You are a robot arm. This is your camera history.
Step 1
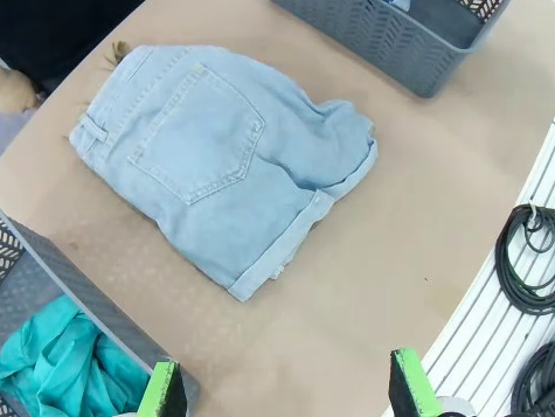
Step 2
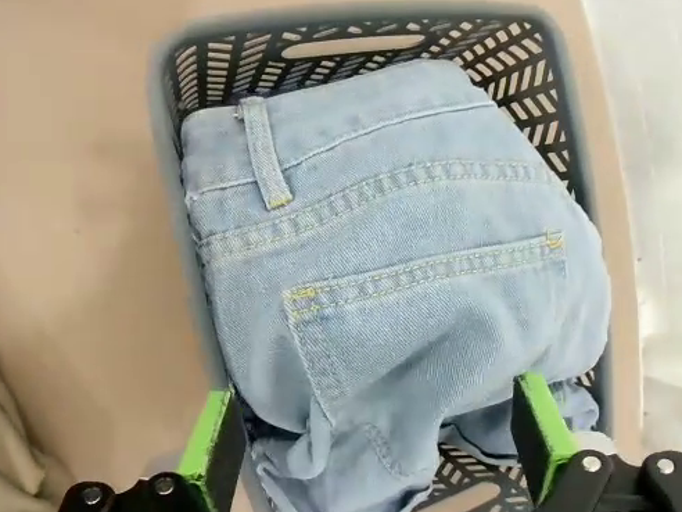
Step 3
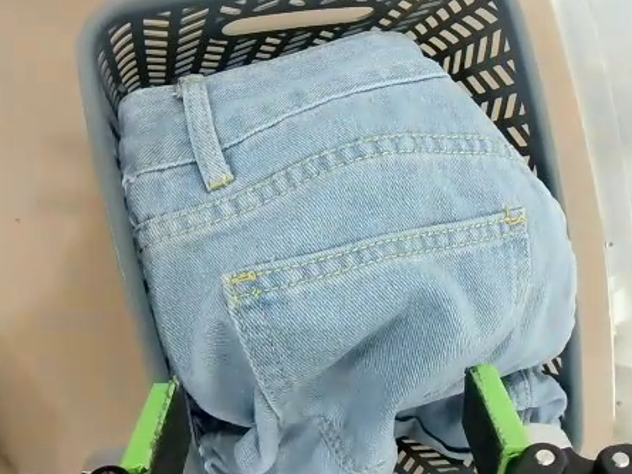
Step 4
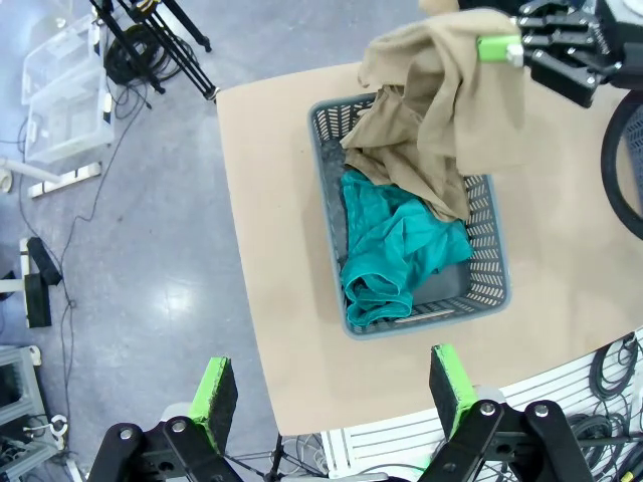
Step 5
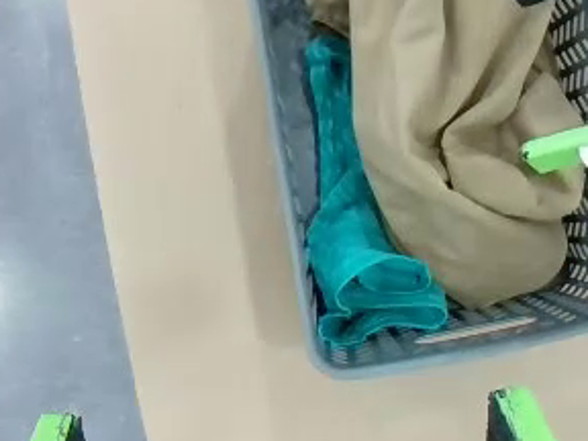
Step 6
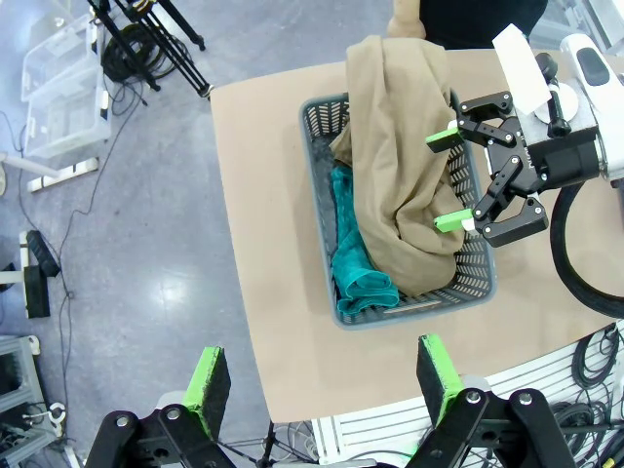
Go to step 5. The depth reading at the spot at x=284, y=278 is 55.7 centimeters.
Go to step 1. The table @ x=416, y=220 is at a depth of 48.5 centimeters.
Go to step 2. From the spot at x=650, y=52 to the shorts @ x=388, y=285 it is 156.6 centimeters.
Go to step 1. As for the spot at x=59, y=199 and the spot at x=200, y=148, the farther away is the spot at x=59, y=199.
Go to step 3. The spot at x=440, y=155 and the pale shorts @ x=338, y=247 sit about 6.1 centimeters from each other.
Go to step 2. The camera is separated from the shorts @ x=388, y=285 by 18.9 centimeters.
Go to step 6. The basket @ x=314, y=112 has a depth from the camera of 47.0 centimeters.
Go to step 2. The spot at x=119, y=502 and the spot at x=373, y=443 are 14.5 centimeters apart.
